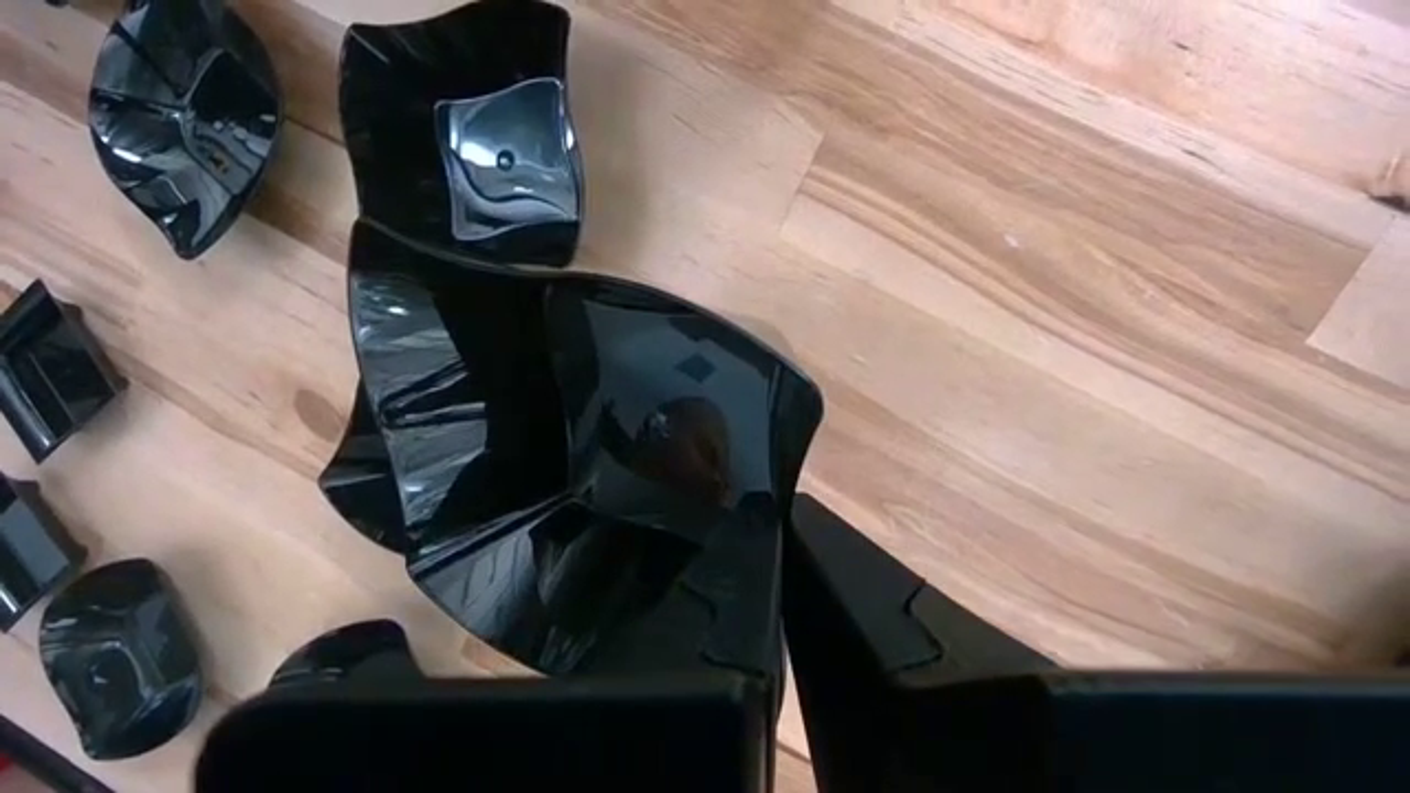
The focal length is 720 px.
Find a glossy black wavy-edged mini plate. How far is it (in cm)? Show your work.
Position in the image: (183, 98)
Opposite edges: (110, 175), (259, 44)
Apparent size = sqrt((259 - 110)^2 + (175 - 44)^2) = 198 px
Actual size: about 8.1 cm
Distance from the camera = focal length * actual size / apparent size = 720 * 8.1 / 198 = 29.5 cm
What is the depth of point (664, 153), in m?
0.26
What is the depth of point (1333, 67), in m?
0.22
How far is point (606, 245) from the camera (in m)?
0.27
